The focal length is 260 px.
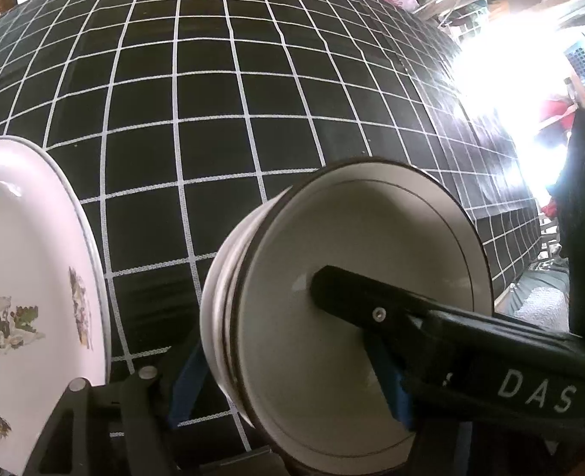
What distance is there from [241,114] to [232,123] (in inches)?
0.60

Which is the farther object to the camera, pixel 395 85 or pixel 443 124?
pixel 443 124

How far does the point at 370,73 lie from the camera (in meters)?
0.335

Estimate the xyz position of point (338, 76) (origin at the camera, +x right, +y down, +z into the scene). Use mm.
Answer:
(62, -217, 300)

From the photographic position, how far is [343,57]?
0.317m

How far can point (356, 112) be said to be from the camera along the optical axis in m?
0.297

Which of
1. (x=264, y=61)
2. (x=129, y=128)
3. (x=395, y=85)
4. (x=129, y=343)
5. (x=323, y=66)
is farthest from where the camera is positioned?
(x=395, y=85)

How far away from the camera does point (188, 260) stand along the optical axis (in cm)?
18.8

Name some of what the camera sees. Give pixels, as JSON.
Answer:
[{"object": "white teddy-bear plate", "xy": [7, 288]}, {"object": "white grid", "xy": [208, 112]}]

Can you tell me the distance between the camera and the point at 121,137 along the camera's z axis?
17.8cm

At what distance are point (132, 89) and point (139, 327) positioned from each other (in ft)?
0.702

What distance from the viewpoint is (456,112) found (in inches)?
17.63

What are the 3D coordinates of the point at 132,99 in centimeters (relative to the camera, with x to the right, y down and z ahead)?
(-14.7, -13.1, 18.6)

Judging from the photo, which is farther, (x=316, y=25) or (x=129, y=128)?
(x=316, y=25)

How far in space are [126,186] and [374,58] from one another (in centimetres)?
41.9

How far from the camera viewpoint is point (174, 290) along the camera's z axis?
0.590 ft

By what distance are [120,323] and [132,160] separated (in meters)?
0.130

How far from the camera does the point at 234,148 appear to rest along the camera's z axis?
0.220m
